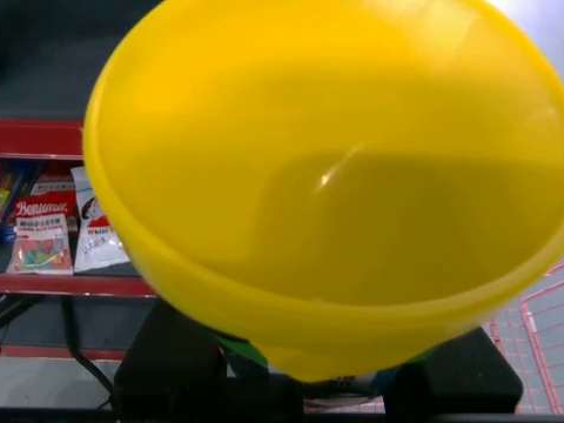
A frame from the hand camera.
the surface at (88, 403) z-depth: 1.017 metres
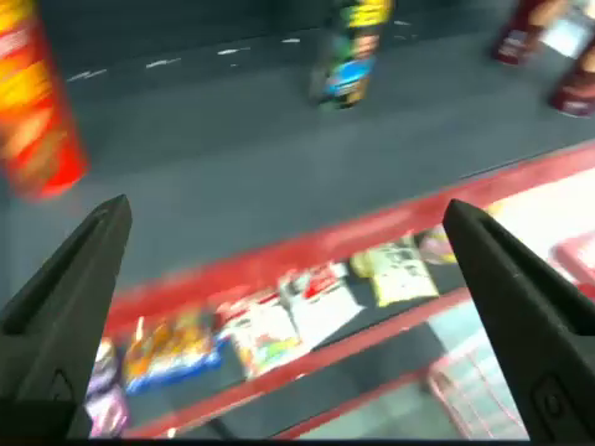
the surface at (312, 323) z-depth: 0.753 metres
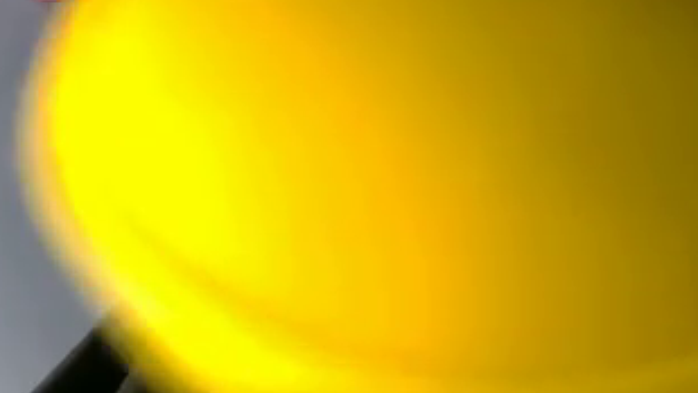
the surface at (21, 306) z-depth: 0.306 metres
